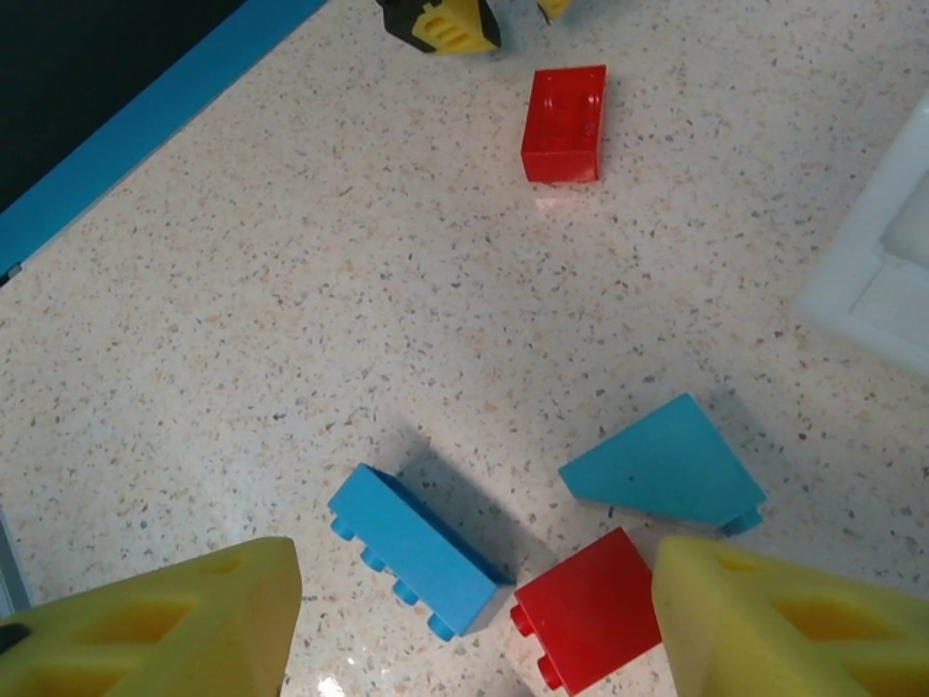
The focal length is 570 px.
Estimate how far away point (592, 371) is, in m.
0.221
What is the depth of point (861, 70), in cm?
23.7
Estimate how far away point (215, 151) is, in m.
0.328
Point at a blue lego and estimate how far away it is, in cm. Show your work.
Pixel: (440, 572)
Edge pixels: (339, 489), (489, 620)
Span in pixels = √((489 − 339)² + (620 − 489)²) = 199 px
True span ≈ 6.6 cm
Distance = focal length × true span ÷ span in pixels = 570 × 6.6 ÷ 199 = 18.9 cm
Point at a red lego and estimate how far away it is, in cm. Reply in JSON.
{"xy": [588, 613], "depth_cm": 16.3}
